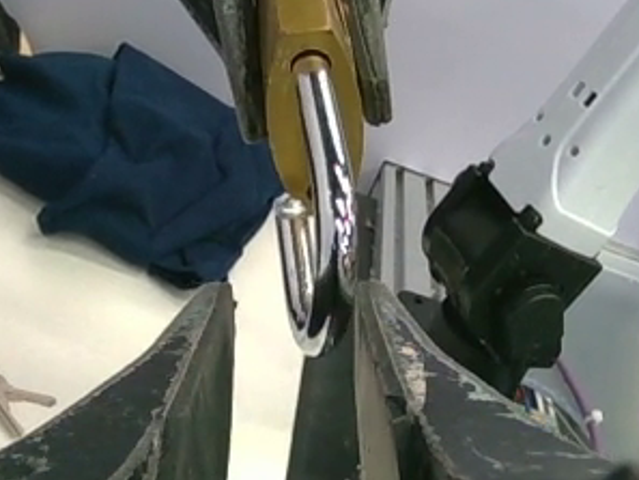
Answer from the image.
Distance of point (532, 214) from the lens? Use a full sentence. In this image, the depth of point (532, 214) is roughly 16.7 inches.
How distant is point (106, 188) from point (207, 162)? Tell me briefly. Straight-line distance, point (207, 162) to point (106, 188): 3.4 inches.
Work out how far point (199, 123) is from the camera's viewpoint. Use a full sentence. From the viewpoint of this photo, point (199, 123) is 25.2 inches away.
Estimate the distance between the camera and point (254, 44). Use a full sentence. The distance from the camera to point (254, 44) comes out to 6.4 inches.
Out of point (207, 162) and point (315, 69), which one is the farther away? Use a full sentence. From the camera's viewpoint, the farther of point (207, 162) and point (315, 69) is point (207, 162).
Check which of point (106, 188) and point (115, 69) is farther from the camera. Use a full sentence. In this photo, of point (106, 188) and point (115, 69), the more distant one is point (115, 69).
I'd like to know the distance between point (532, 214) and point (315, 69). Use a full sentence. Measured in 3D, the distance from point (532, 214) to point (315, 69) is 12.1 inches.
